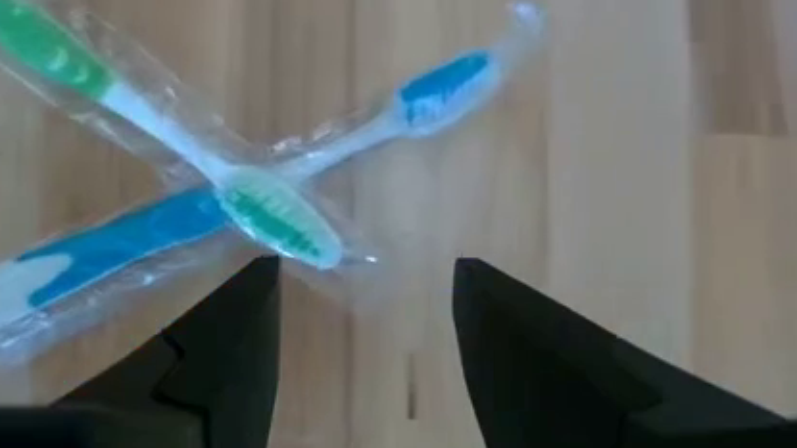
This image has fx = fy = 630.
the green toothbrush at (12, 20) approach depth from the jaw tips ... 2.2 inches
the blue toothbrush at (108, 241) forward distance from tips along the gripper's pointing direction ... 1.4 inches
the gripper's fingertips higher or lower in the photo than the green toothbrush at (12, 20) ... lower
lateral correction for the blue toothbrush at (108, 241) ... left
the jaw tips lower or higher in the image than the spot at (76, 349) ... higher
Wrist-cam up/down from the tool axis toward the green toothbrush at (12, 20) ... up
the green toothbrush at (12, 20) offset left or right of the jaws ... left 3.2 inches
